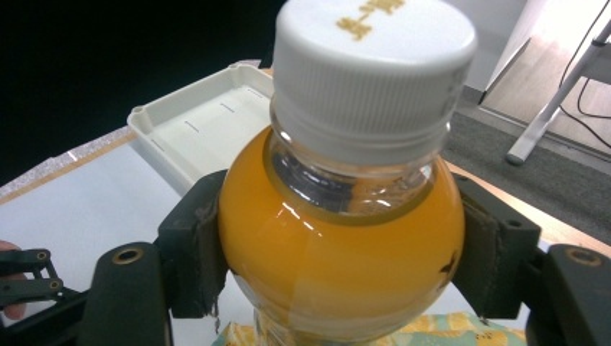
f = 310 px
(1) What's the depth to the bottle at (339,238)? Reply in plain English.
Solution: The bottle at (339,238) lies at roughly 6.5 centimeters from the camera.
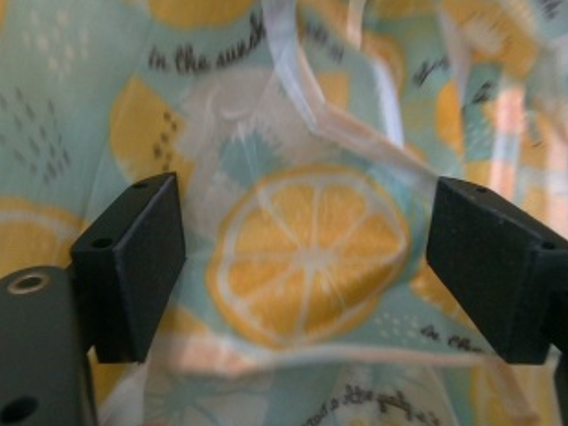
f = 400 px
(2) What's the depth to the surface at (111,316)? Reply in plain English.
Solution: The surface at (111,316) lies at roughly 7.8 centimeters from the camera.
